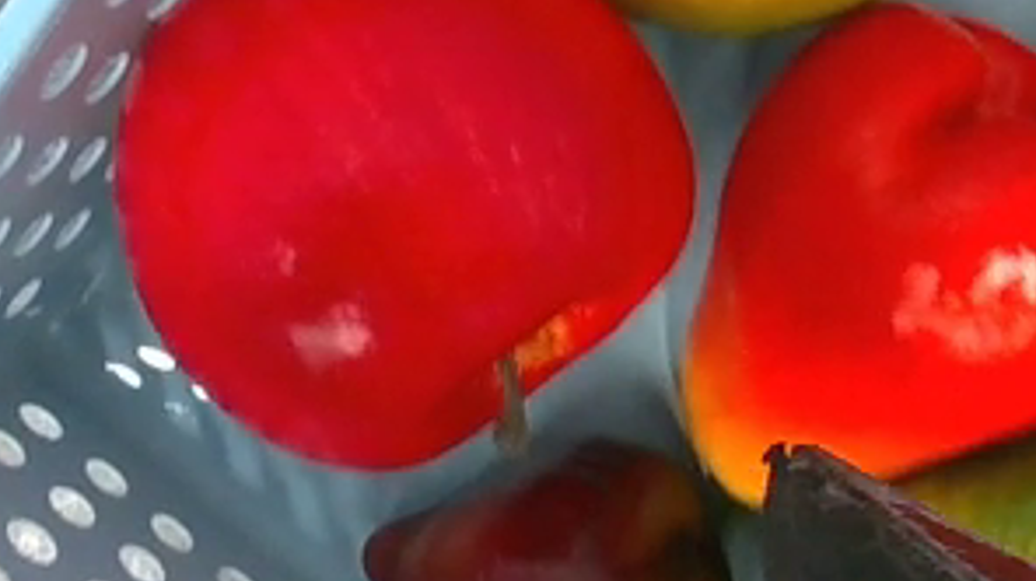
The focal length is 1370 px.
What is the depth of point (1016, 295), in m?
0.17
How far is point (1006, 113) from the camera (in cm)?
17.9
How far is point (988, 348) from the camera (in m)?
0.18
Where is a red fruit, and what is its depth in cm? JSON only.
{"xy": [404, 180], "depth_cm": 16.6}
